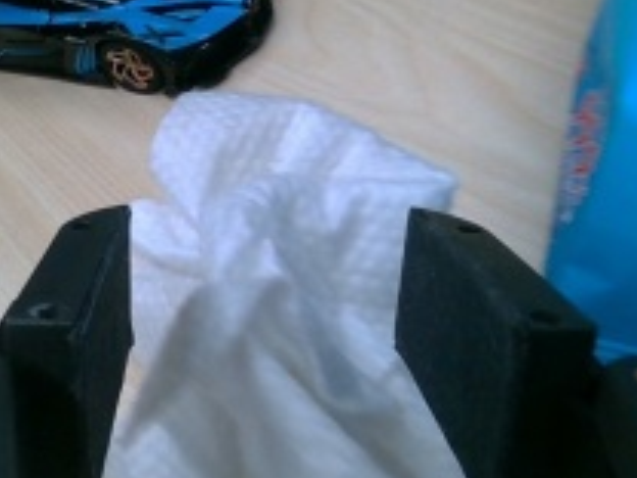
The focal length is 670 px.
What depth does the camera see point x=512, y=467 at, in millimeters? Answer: ~76 millimeters
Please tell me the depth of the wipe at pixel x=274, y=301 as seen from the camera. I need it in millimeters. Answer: ~101 millimeters
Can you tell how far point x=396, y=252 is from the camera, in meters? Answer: ~0.121 meters
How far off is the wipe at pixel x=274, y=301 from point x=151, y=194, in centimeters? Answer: ~9.8 centimeters
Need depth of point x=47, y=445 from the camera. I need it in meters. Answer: ~0.069 meters
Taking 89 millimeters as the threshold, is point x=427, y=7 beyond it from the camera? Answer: yes
